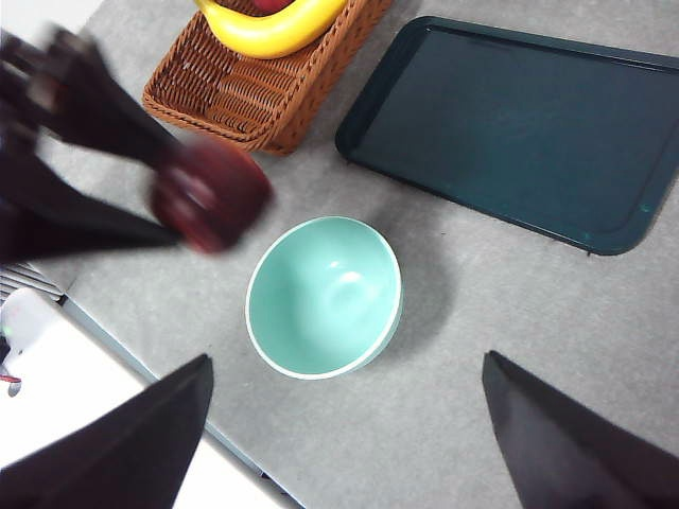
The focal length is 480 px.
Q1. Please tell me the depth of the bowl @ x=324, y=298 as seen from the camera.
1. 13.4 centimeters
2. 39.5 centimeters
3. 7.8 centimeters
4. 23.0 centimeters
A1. 2

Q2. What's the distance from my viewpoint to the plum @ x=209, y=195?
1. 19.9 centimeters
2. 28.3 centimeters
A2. 1

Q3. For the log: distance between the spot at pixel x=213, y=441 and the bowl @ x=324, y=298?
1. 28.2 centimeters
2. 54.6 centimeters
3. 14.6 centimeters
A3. 3

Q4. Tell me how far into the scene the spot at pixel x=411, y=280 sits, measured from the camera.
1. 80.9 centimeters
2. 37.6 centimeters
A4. 2

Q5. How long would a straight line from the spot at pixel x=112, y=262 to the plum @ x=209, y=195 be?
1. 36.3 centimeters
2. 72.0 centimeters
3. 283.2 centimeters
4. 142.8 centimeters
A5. 1

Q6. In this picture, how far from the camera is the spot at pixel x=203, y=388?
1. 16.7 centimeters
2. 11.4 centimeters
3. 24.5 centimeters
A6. 2

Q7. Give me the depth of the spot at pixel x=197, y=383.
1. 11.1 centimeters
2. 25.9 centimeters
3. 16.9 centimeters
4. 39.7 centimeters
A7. 1

